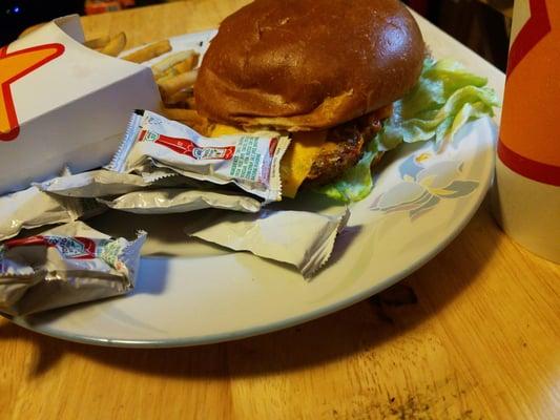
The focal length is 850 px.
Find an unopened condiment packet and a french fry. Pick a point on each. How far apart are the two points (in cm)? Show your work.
Unopened condiment packet: pixel (204, 154), depth: about 40.7 cm
French fry: pixel (149, 51), depth: about 53.4 cm
Difference across the image: about 8.6 cm
Depth difference = 53.4 - 40.7 = 12.7 cm
Total distance = sqrt(difference across the image^2 + depth difference^2) = sqrt(8.6^2 + 12.7^2) = 15.3 cm
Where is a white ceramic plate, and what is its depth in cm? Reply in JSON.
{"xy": [270, 288], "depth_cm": 36.3}
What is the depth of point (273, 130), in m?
0.437
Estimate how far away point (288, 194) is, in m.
0.431
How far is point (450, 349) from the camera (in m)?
0.352
